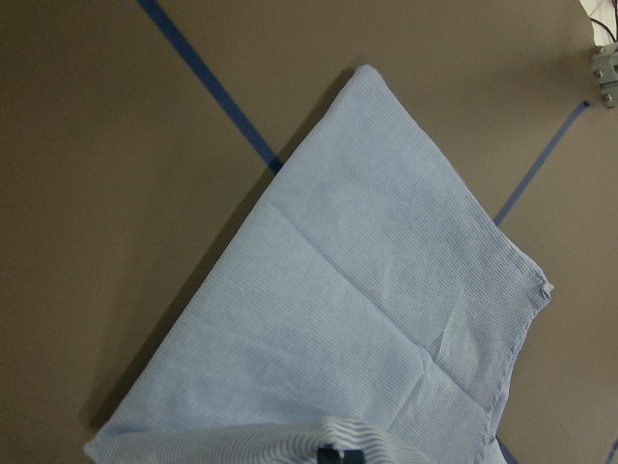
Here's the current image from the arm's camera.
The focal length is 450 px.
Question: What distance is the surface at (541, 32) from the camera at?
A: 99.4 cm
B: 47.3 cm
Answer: B: 47.3 cm

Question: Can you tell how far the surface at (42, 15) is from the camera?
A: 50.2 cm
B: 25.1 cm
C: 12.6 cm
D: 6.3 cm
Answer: B: 25.1 cm

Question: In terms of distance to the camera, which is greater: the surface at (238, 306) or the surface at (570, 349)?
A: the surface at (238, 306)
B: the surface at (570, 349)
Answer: B: the surface at (570, 349)

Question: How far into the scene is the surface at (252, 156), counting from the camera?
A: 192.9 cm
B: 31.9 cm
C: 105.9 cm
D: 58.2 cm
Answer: B: 31.9 cm

